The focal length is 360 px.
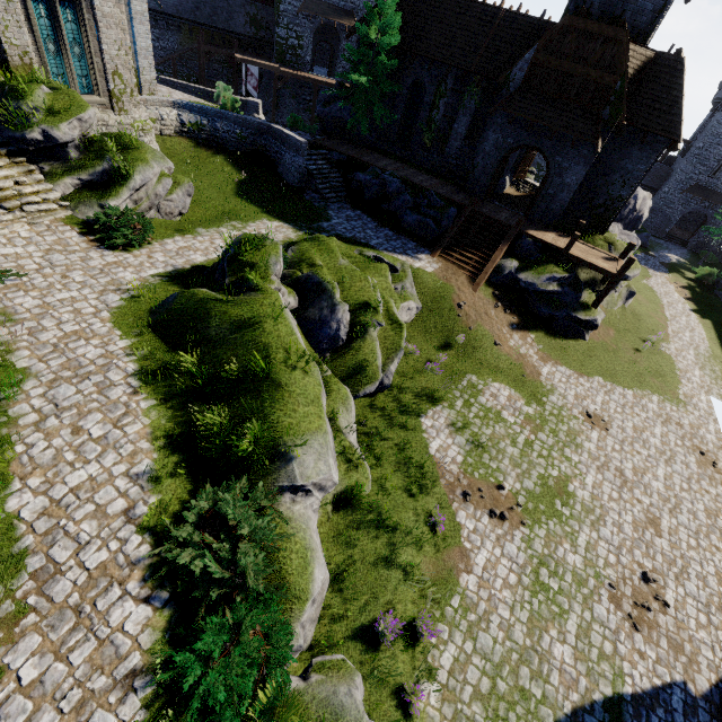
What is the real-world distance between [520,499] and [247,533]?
9549mm

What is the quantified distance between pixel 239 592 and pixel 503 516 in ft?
28.7

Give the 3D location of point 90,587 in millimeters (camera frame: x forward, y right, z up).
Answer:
(6191, -4634, -3879)

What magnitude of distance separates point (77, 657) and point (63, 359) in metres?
6.30

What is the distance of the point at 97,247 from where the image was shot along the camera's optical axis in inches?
500

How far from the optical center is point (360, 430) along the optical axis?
13.0m

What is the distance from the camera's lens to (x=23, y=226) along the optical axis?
39.1ft

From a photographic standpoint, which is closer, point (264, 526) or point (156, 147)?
point (264, 526)

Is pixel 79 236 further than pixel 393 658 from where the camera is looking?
Yes

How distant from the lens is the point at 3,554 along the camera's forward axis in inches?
242

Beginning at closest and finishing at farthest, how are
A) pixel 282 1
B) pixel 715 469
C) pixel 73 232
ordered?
pixel 73 232 < pixel 715 469 < pixel 282 1

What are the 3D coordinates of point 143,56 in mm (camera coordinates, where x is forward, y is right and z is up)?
(20578, -12379, 17331)

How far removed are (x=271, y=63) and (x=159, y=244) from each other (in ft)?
108

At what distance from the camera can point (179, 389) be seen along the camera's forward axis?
29.7ft

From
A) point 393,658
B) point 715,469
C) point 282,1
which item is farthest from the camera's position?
point 282,1

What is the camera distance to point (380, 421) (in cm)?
1353

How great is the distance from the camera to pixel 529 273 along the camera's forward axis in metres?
19.9

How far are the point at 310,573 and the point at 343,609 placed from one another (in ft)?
6.09

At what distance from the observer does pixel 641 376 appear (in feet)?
66.3

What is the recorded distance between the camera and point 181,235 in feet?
49.3

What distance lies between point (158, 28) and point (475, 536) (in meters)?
49.9

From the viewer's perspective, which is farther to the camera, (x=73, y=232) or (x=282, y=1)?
(x=282, y=1)

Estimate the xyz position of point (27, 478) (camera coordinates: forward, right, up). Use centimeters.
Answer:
(683, -631, -223)
